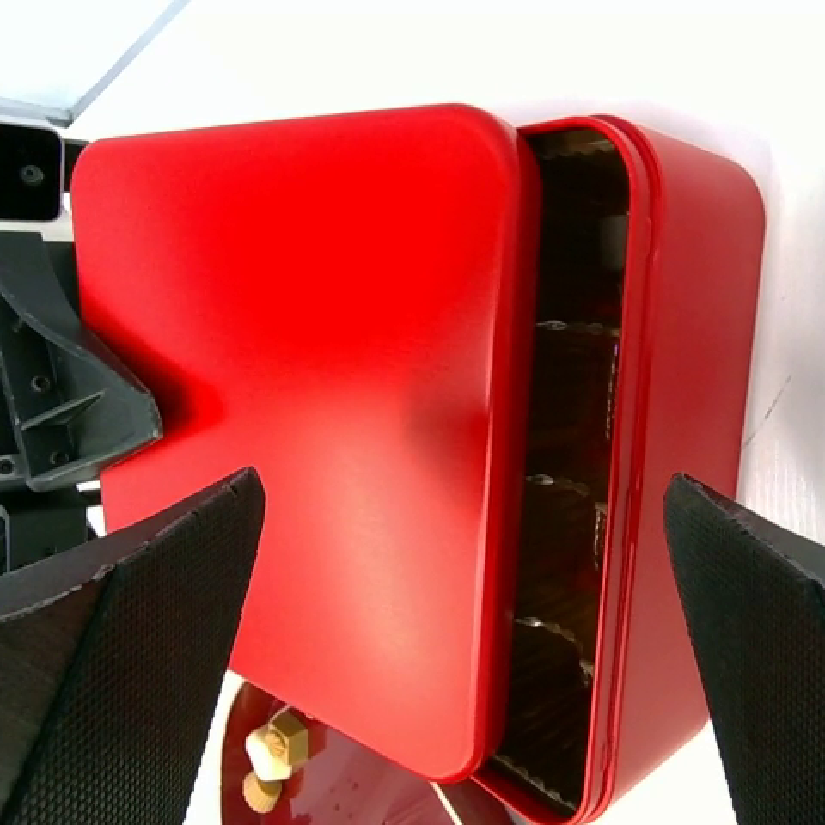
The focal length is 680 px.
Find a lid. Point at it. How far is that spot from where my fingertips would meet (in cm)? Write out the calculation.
Where the fingertips would meet: at (460, 493), depth ≈ 14.9 cm
Lid: at (311, 284), depth ≈ 18.6 cm
Ahead = object depth - fingertip depth = 18.6 - 14.9 = 3.7 cm
Right of the fingertips ≈ -4.2 cm
Down from the fingertips ≈ -5.3 cm
Total distance = sqrt(ahead^2 + right^2 + down^2) = sqrt(3.7^2 + (-4.2)^2 + (-5.3)^2) = 7.7 cm
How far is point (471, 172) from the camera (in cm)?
15.4
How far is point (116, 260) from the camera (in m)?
0.233
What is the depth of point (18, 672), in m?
0.070
